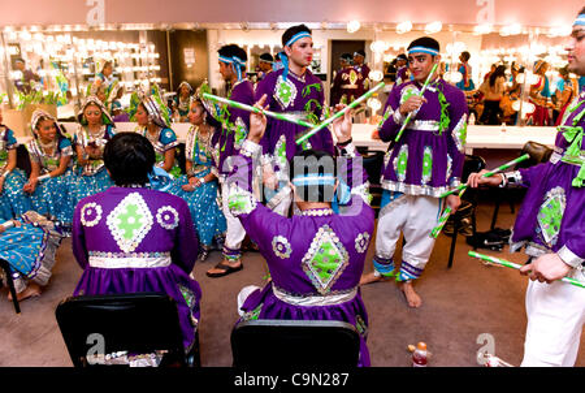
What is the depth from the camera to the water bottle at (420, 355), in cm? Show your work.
Edge pixels: (421, 341), (420, 366)
Real size parallel to the image plane ≈ 12.5 cm
Size in pixels = sqrt((421 - 420)^2 + (366 - 341)^2) = 25 px
Focal length ≈ 430 px
Depth = focal length * real size / size in pixels = 430 * 12.5 / 25 = 215.0 cm
